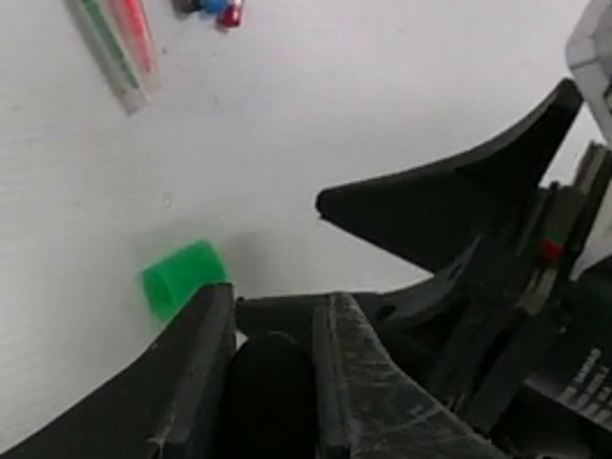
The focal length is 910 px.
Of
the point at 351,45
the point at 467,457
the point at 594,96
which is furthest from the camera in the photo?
the point at 351,45

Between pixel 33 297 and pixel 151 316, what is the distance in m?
0.054

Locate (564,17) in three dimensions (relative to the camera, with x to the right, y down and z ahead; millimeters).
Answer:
(182, -149, 632)

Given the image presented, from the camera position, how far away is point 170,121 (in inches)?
14.44

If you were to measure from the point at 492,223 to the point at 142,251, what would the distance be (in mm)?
136

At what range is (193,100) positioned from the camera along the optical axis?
37.6 cm

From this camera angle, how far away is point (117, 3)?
1.125 ft

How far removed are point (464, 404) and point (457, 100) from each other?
0.282 m

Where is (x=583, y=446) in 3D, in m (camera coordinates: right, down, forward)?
(0.095, 0.074, 0.313)

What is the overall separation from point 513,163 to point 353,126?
14.2 centimetres

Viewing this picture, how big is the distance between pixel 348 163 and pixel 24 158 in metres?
0.181

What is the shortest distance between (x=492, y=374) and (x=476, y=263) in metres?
0.041

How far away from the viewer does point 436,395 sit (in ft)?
0.889

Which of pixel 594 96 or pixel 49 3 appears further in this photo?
pixel 49 3

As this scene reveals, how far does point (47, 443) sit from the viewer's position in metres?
0.086

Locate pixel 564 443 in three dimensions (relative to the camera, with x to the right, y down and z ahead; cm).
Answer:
(9.0, 7.4, 31.5)

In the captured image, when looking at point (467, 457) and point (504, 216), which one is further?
point (504, 216)

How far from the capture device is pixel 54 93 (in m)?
0.327

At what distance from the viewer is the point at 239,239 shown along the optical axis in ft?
1.304

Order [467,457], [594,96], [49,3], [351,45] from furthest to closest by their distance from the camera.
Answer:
[351,45]
[49,3]
[594,96]
[467,457]

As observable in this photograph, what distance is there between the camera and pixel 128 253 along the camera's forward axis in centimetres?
35.3

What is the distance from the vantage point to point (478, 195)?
34.1 cm
